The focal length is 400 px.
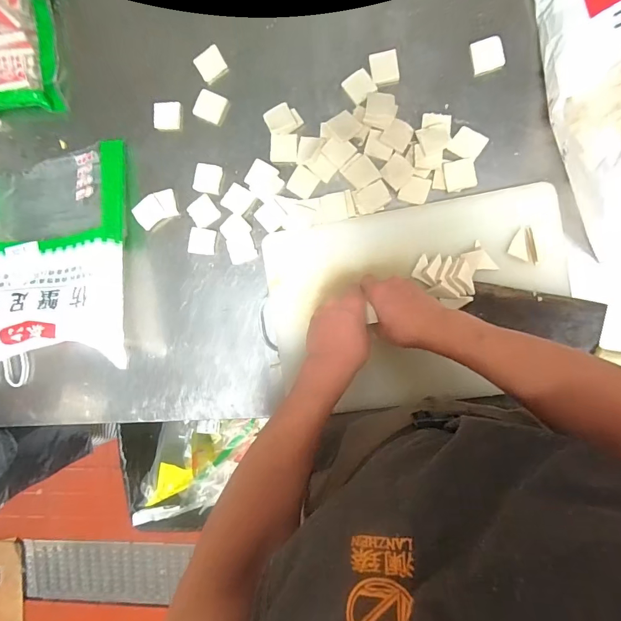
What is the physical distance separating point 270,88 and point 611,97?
1.592ft

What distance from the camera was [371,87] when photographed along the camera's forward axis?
2.011 ft

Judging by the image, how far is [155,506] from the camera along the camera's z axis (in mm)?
976

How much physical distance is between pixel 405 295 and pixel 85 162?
57.9cm

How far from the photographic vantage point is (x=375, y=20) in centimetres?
60.6

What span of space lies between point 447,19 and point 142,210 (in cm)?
56.6

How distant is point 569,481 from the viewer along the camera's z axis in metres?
0.239

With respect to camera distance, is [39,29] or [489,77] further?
[39,29]

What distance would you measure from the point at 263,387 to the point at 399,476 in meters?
0.420

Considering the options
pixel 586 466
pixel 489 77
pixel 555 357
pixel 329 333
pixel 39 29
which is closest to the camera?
pixel 586 466

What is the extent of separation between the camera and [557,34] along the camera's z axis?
21.09 inches

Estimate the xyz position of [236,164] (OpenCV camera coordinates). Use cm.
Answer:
(-12.2, -24.0, 65.3)

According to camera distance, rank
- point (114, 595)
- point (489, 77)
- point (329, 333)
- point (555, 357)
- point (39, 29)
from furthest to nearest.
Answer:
point (114, 595)
point (39, 29)
point (489, 77)
point (329, 333)
point (555, 357)

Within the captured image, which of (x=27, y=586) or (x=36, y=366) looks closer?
(x=36, y=366)

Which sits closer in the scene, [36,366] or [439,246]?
[439,246]

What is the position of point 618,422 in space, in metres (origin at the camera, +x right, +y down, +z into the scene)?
(0.250, 0.091, 0.323)

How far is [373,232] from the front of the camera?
61.4cm

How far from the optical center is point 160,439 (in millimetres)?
924

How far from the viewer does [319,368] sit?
18.08 inches

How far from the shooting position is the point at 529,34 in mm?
579

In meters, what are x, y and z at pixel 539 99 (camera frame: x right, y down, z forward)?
(0.338, -0.312, 0.588)

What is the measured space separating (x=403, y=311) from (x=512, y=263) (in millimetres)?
208

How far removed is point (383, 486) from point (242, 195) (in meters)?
0.516
